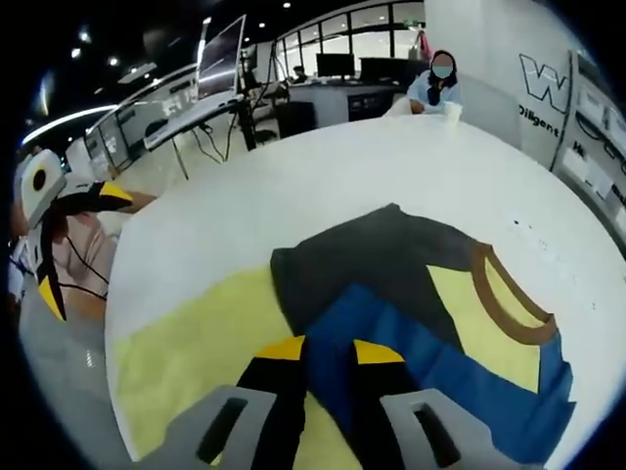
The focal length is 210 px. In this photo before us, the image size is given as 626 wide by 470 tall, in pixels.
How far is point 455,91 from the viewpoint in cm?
107.6

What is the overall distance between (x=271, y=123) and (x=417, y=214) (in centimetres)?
378.8

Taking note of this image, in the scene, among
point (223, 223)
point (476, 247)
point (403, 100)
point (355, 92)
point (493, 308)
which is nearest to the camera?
point (493, 308)

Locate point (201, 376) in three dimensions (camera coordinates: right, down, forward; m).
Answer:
(-0.101, 0.108, 0.121)

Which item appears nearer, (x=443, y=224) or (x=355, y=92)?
(x=443, y=224)

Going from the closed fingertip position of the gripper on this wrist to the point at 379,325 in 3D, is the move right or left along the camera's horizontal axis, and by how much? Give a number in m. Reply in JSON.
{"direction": "right", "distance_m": 0.029}

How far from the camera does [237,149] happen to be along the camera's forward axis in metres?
2.544

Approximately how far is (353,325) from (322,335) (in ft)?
0.079

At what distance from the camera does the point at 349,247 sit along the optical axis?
0.186 meters

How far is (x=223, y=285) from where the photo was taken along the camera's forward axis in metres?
0.181

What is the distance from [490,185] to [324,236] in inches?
12.96

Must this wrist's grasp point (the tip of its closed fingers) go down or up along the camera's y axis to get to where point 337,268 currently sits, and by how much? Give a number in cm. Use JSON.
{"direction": "up", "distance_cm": 3.5}

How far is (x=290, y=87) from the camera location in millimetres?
2076

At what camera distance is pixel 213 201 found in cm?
28.9

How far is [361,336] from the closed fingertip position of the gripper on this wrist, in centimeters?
2.1

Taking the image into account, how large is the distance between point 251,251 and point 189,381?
14.7 cm

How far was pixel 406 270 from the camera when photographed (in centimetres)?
17.4

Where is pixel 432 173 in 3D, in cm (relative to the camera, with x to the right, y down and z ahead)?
(18.0, -11.8, 29.5)

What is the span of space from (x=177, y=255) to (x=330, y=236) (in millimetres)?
196

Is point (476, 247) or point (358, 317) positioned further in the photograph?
point (476, 247)

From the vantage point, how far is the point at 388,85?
1.570m

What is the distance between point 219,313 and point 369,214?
17.7cm

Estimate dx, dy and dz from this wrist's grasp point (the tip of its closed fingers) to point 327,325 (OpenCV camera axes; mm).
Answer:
(-9, 4, 17)

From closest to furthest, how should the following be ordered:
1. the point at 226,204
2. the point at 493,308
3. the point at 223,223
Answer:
the point at 493,308 → the point at 223,223 → the point at 226,204

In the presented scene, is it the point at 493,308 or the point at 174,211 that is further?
the point at 174,211

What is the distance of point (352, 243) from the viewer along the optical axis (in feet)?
0.618

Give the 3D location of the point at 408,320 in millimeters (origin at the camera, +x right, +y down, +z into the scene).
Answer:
(64, 58, 142)
